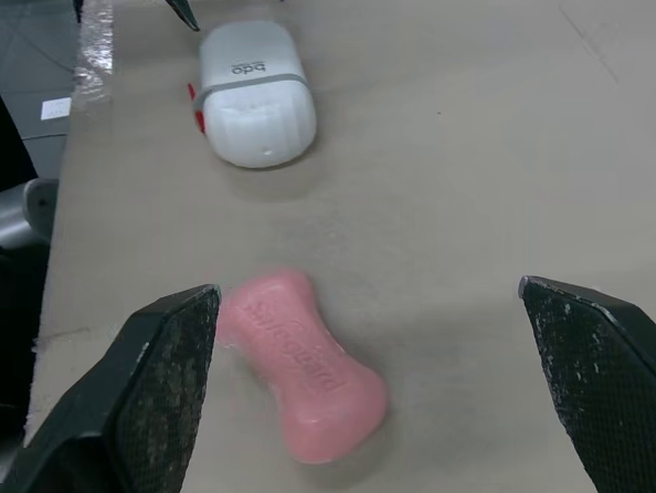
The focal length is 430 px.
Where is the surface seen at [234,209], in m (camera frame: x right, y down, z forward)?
(-0.053, -0.021, 0.246)

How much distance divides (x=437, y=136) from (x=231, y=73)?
5.12 inches

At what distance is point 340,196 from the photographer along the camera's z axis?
0.250 metres

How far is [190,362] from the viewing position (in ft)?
0.260

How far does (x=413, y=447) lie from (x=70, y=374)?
159 mm

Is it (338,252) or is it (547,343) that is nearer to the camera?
(547,343)

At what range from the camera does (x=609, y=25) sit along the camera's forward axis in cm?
33.8

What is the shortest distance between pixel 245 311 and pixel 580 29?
34.1 cm

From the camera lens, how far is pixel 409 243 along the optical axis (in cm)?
23.1

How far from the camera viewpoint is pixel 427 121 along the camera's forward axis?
0.919 feet

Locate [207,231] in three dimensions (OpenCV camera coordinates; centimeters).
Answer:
(-6.6, -0.8, 23.8)

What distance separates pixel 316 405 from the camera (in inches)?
6.45

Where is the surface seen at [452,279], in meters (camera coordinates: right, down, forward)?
(0.063, 0.017, 0.219)

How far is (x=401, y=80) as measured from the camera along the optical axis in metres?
0.301

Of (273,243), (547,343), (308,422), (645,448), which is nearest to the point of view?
(645,448)

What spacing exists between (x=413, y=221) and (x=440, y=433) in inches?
4.35

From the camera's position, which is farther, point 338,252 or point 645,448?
point 338,252

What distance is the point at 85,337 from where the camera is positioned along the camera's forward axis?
209 mm

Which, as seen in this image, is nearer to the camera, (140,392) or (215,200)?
(140,392)

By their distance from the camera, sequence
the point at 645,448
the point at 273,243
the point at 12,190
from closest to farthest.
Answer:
the point at 645,448 < the point at 273,243 < the point at 12,190

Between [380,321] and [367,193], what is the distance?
0.258ft

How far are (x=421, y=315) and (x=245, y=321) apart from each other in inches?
3.30

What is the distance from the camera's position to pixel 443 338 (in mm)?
202
